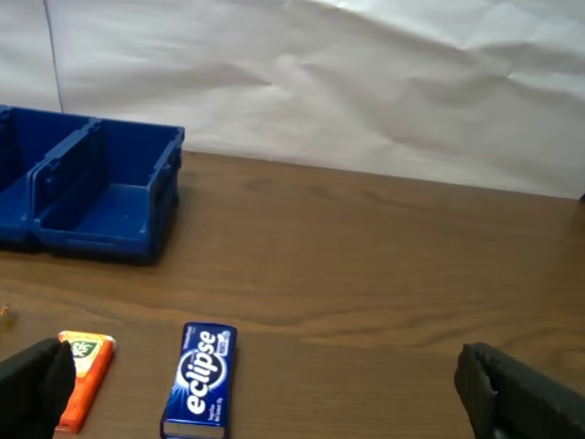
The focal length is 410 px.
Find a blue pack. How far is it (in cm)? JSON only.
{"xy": [198, 408], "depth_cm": 24.3}
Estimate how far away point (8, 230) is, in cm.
35.2
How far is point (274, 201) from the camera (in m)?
0.520
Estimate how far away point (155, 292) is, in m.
0.353
